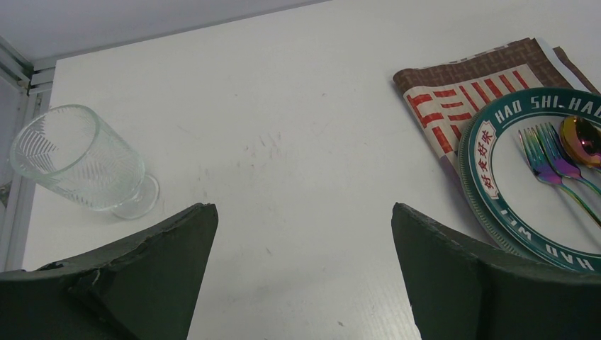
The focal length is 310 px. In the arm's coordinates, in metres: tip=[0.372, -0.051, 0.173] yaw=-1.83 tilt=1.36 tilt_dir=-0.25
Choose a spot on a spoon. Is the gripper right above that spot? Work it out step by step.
Spoon: at (579, 134)
Where the gripper would land: (310, 269)
Gap right in the image ≈ 0.262 m
Gap up in the image ≈ 0.118 m
Image right, in the arm's axes = (cos(yaw), sin(yaw)) = (cos(-1.83), sin(-1.83)) = (-0.256, -0.967)
Image up, in the arm's axes = (-sin(yaw), cos(yaw)) = (0.967, -0.256)
Move = gap right × image right + gap up × image up = 0.262 × (-0.256, -0.967) + 0.118 × (0.967, -0.256) = (0.047, -0.284) m
New position = tip + move = (0.372, -0.051) + (0.047, -0.284) = (0.419, -0.335) m
Distance to move = √(0.047² + (-0.284)²) = 0.288 m
Lined up (within 0.02 m)? 0.288 ≥ 0.02, so no
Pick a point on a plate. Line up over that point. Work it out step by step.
Plate: at (531, 216)
Where the gripper would land: (310, 269)
Gap right in the image ≈ 0.202 m
Gap up in the image ≈ 0.041 m
Image right, in the arm's axes = (cos(yaw), sin(yaw)) = (cos(-1.83), sin(-1.83)) = (-0.256, -0.967)
Image up, in the arm's axes = (-sin(yaw), cos(yaw)) = (0.967, -0.256)
Move = gap right × image right + gap up × image up = 0.202 × (-0.256, -0.967) + 0.041 × (0.967, -0.256) = (-0.012, -0.206) m
New position = tip + move = (0.372, -0.051) + (-0.012, -0.206) = (0.360, -0.257) m
Distance to move = √((-0.012)² + (-0.206)²) = 0.206 m
Lined up before the move (within 0.02 m)? 0.206 ≥ 0.02, so no
